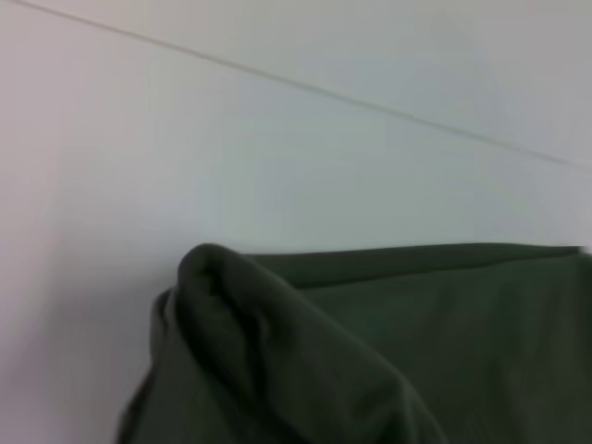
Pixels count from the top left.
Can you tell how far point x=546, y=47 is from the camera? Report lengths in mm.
668 mm
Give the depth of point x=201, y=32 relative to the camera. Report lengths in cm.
37.9 cm
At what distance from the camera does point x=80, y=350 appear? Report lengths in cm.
26.4 cm
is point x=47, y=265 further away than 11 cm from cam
Yes
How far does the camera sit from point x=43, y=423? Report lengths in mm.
247 mm
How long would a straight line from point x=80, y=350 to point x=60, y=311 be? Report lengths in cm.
2.0 cm
